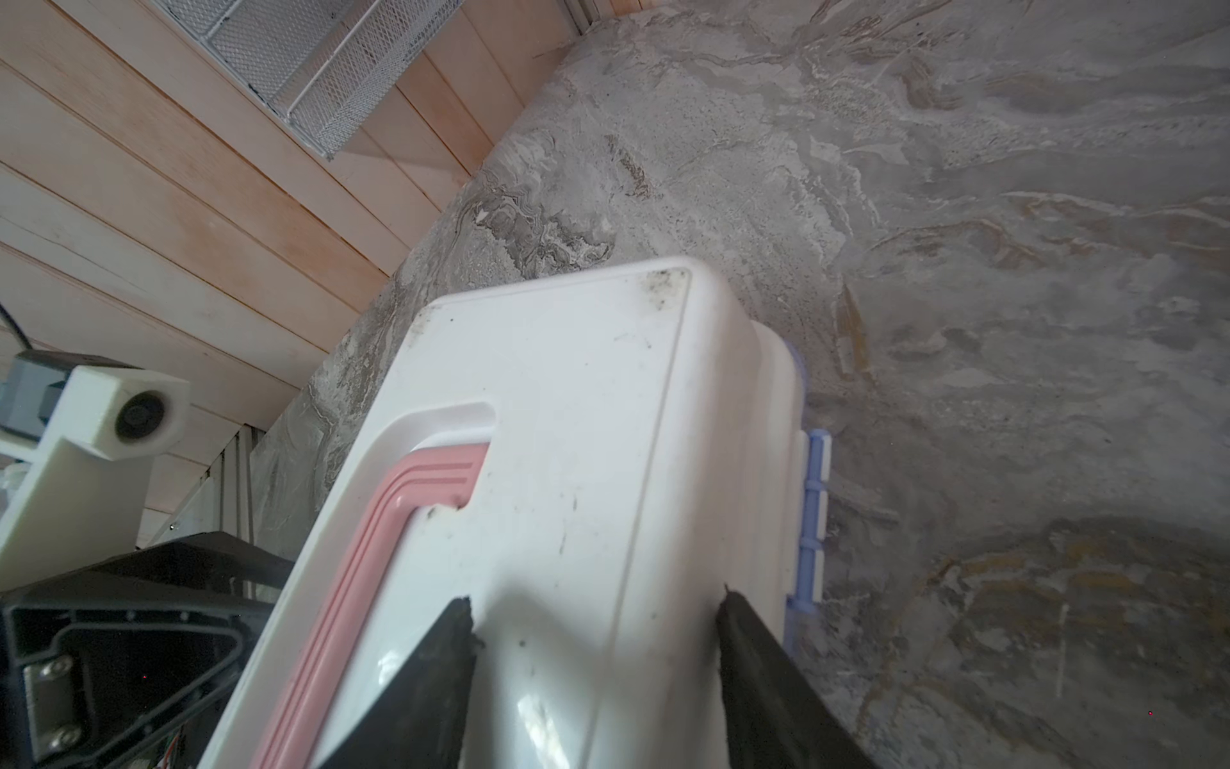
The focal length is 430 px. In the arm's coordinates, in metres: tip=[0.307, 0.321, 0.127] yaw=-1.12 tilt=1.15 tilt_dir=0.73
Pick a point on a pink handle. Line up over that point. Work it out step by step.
Pink handle: pixel (433, 476)
Spot straight below the gripper: (580, 622)
Offset right in the picture ≈ -0.047 m
Offset up in the picture ≈ 0.040 m
Picture right, in the arm's axes = (cos(yaw), sin(yaw)) = (cos(-1.12), sin(-1.12)) = (0.436, -0.900)
Picture up, in the arm's axes = (-sin(yaw), cos(yaw)) = (0.900, 0.436)
Move = offset right * picture right + offset up * picture up = -0.047 * (0.436, -0.900) + 0.040 * (0.900, 0.436) = (0.016, 0.060) m
New position = tip + move = (0.307, 0.321) + (0.016, 0.060) = (0.323, 0.381) m
Length of the move = sqrt(0.016^2 + 0.060^2) = 0.062 m
Lined up before moving (within 0.02 m)? 0.062 >= 0.02, so no
